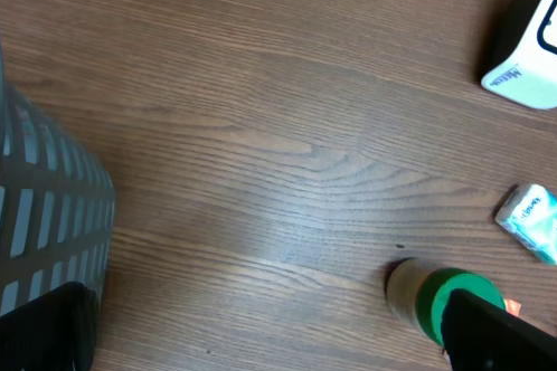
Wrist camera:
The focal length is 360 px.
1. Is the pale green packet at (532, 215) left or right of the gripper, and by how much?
26.9 centimeters right to line up with the pale green packet at (532, 215).
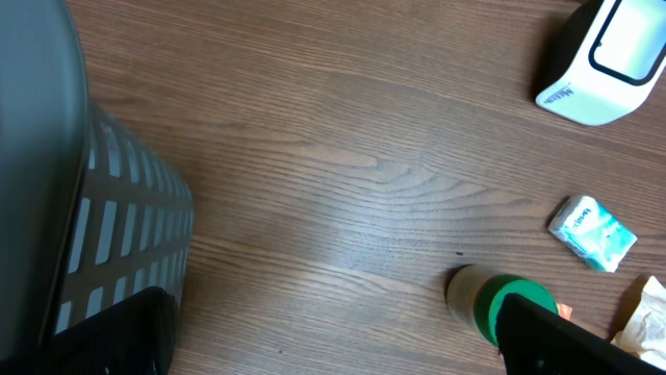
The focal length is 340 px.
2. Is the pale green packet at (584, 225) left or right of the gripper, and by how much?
27.1 centimeters right to line up with the pale green packet at (584, 225).
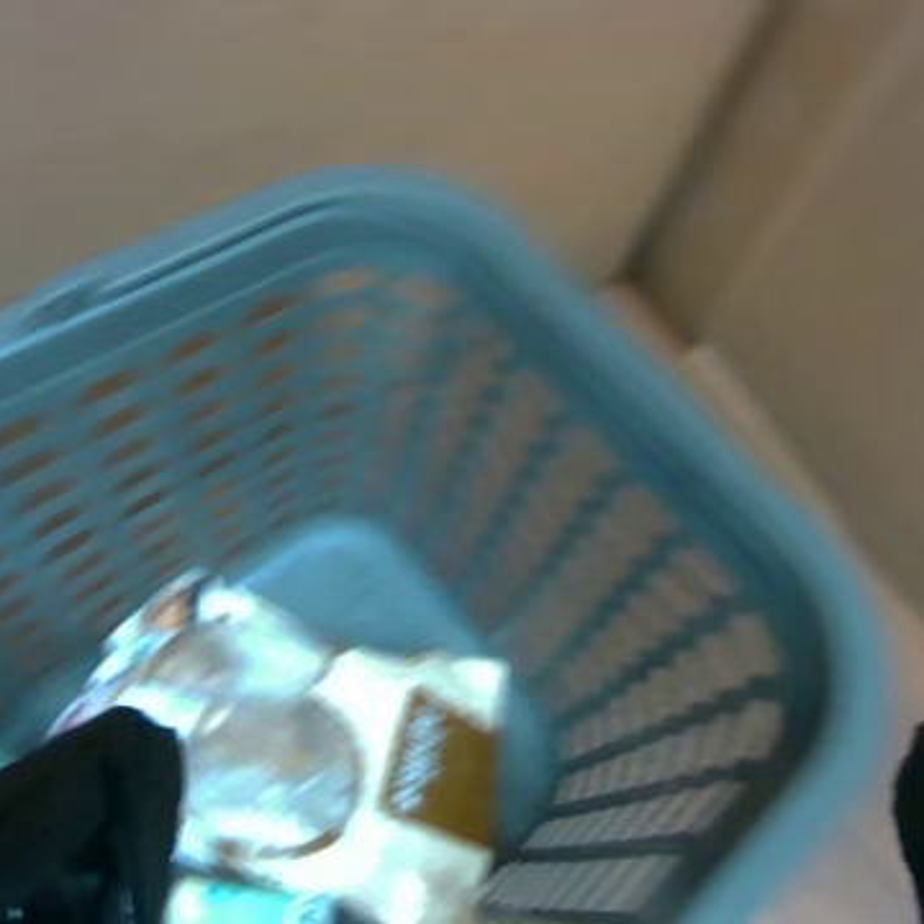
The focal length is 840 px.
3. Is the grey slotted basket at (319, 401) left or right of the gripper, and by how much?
10.6 centimeters left to line up with the grey slotted basket at (319, 401).
